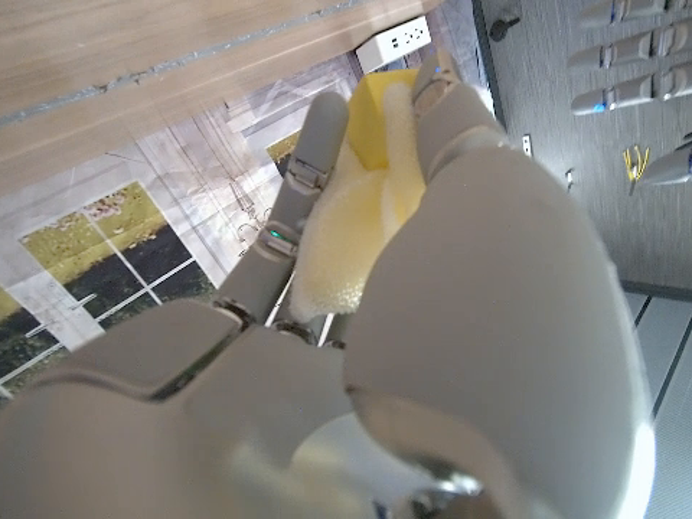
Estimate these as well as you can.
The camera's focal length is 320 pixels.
What's the depth to the spot at pixel 97,52? Roughly is fine. -> 21 centimeters.
Tell me: the spot at pixel 655,224 or the spot at pixel 26,98, which is nearer the camera? -> The spot at pixel 26,98.
What depth would a depth sensor at the camera report for the spot at pixel 116,160? Roughly is fine. -> 48 centimeters.
How far away from the viewer does the spot at pixel 130,274 sit? Roughly is fine. -> 50 centimeters.
